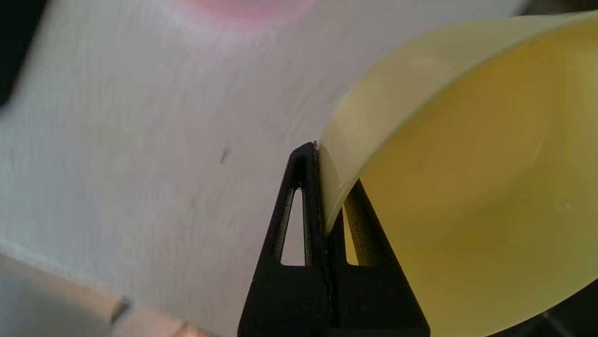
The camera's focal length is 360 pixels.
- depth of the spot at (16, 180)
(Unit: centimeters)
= 27.1
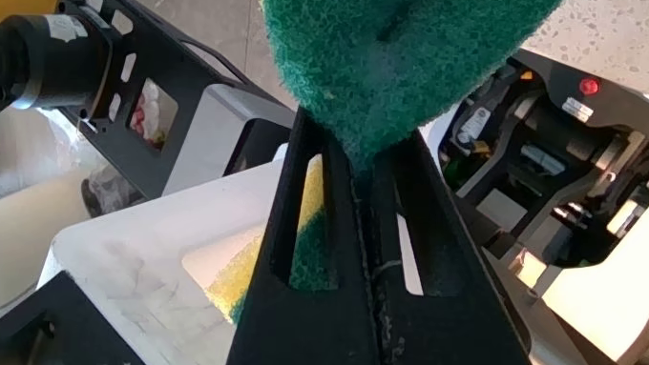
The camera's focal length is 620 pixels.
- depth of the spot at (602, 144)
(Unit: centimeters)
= 101.9
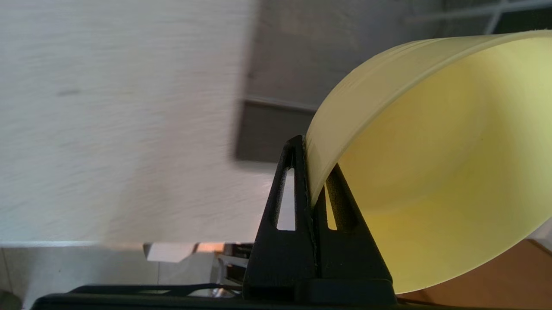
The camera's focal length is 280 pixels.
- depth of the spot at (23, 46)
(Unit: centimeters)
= 19.8
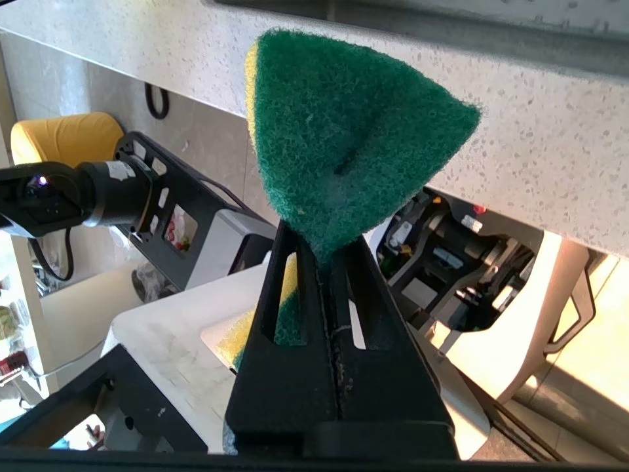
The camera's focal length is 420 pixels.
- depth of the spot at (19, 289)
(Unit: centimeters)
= 128.0
